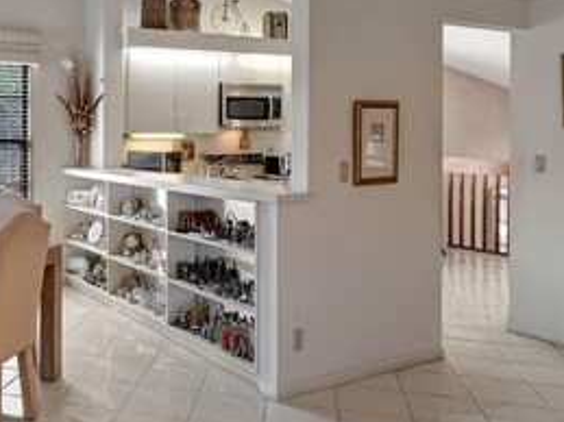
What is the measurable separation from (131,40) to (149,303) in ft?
6.94

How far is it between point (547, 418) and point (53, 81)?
3.89 meters

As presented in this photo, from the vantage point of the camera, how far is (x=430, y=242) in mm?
3891

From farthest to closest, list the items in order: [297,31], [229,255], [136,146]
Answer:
[136,146] → [229,255] → [297,31]

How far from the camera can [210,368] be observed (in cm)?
360

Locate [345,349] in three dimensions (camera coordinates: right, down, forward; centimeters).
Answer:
(28, 69, 355)

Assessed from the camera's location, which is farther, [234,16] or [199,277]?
[234,16]

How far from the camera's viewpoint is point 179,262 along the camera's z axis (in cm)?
399

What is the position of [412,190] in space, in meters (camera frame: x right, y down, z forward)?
(0.66, -0.13, 3.77)

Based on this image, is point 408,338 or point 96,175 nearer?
point 408,338

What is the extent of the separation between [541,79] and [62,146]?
3394 mm

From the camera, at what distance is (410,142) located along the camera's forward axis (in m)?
3.72

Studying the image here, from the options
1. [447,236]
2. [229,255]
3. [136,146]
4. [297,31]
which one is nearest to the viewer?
[297,31]

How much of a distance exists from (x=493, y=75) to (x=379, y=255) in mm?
4210

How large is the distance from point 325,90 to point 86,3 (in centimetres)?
280

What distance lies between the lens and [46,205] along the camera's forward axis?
497 centimetres

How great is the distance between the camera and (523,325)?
4579mm

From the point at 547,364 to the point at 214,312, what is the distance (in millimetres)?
1809

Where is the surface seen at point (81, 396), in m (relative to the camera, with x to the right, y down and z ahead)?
(-0.98, 0.91, 3.07)

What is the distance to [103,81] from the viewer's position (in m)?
4.90

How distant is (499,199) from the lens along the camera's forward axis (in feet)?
23.8

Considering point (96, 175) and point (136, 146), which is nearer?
point (96, 175)

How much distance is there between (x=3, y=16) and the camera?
459cm
